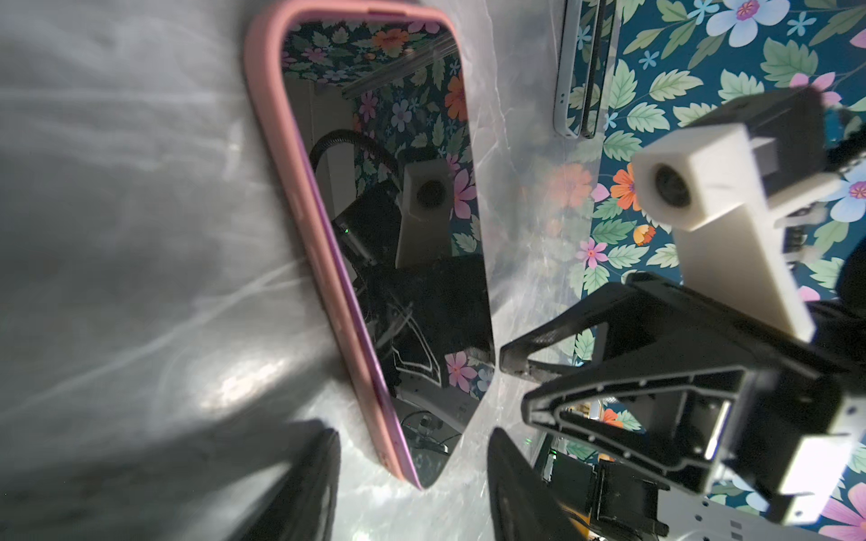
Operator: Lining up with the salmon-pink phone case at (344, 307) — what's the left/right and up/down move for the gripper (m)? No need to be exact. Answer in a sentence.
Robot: Shift it 0.02 metres to the left and 0.04 metres up.
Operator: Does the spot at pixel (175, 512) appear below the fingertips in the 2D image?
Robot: Yes.
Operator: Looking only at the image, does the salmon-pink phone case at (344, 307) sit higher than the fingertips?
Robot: Yes.
